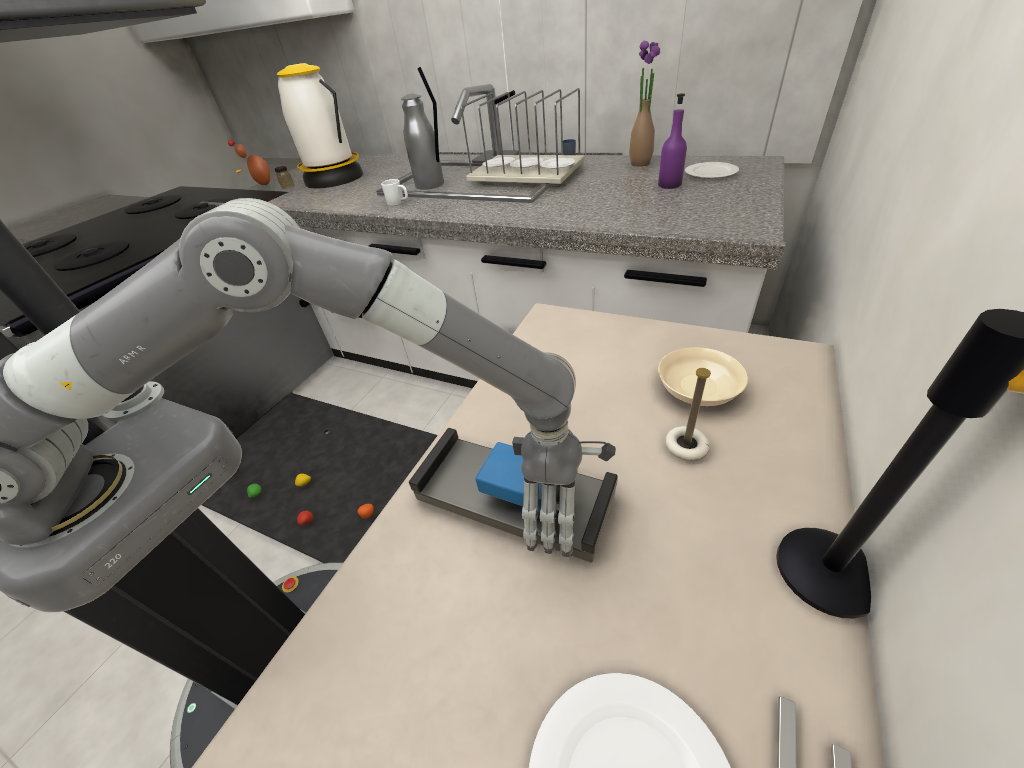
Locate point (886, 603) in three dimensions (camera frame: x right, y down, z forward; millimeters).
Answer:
(535, 313, 628)

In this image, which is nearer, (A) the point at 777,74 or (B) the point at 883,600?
(B) the point at 883,600

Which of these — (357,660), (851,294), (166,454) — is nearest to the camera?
(166,454)

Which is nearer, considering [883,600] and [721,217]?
[883,600]

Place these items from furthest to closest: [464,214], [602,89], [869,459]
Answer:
[602,89] > [464,214] > [869,459]

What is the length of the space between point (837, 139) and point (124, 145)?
3.669 meters

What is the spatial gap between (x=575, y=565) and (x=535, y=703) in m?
0.217

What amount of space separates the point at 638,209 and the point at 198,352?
1930 mm

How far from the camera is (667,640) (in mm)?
678

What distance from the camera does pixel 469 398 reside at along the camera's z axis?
1.147 metres

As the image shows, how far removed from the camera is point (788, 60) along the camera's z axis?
168.9 cm

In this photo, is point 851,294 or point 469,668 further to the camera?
point 851,294

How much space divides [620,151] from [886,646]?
7.002ft

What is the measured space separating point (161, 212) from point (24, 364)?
2244mm

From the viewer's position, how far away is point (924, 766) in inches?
18.90

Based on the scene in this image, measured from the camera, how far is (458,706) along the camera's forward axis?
64.2 centimetres

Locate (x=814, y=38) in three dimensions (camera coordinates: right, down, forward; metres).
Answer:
(1.117, -1.275, 1.623)

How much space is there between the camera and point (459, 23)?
207.2 cm

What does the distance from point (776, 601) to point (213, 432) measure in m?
0.918

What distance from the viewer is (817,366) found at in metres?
1.100

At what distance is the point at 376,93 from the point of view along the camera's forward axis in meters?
2.461

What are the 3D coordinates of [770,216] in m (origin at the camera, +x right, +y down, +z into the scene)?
(0.817, -0.530, 1.390)

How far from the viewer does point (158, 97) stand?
2683mm
